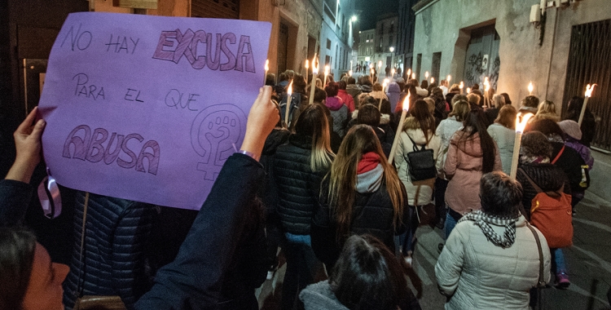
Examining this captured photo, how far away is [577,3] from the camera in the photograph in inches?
363

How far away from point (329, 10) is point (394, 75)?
615 inches

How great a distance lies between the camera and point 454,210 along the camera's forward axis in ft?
14.8

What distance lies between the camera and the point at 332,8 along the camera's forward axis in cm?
3447

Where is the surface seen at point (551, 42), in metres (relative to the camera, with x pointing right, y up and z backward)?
(5.49, 2.50, -10.19)

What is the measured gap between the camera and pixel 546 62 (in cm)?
1045

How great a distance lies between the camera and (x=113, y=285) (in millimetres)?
2023

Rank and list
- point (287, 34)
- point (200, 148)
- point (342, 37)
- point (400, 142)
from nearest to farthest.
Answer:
point (200, 148) < point (400, 142) < point (287, 34) < point (342, 37)

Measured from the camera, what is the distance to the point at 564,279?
384cm

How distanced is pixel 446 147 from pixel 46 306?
17.4 ft

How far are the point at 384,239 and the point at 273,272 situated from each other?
1698mm

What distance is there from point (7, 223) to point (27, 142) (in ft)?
1.03

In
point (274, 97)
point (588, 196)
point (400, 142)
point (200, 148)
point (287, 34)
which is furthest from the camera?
point (287, 34)

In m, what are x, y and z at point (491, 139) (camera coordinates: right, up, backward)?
(1.80, 0.15, -4.43)

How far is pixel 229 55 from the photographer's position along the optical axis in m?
1.70

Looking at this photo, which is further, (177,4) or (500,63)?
(500,63)

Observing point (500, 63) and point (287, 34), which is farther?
point (287, 34)

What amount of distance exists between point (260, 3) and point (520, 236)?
10380 mm

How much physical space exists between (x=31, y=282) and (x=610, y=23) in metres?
9.63

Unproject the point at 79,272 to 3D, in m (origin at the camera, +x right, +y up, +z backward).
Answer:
(-0.99, -0.51, -2.00)

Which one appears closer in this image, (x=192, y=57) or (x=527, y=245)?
(x=192, y=57)

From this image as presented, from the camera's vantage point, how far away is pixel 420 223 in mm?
6375

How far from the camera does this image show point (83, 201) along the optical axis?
205 centimetres
